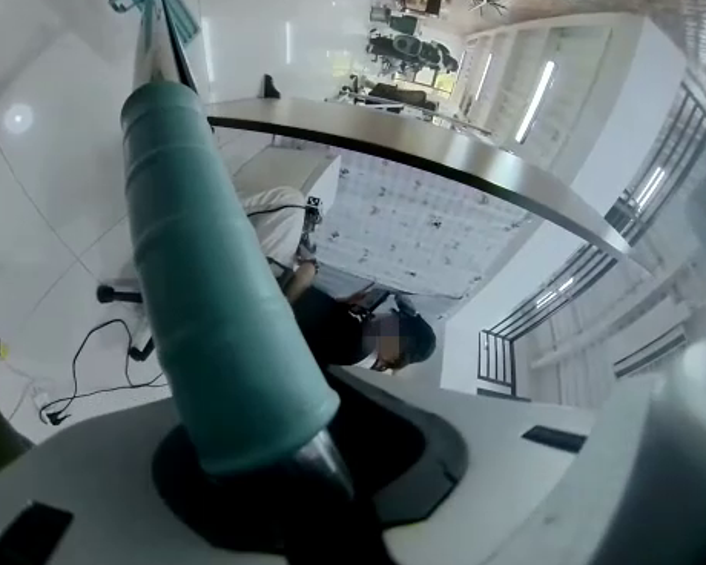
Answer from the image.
Of pixel 270,186 and the desk seen at 432,152, which is a longer way from the camera? Pixel 270,186.
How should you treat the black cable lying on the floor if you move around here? Steer clear of it so that it doesn't get snagged or pulled.
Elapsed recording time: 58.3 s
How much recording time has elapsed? The elapsed recording time is 58.3 s.
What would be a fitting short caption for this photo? Tilted wide-angle view of a bright workroom
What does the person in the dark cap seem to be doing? Looking at or using a handheld device
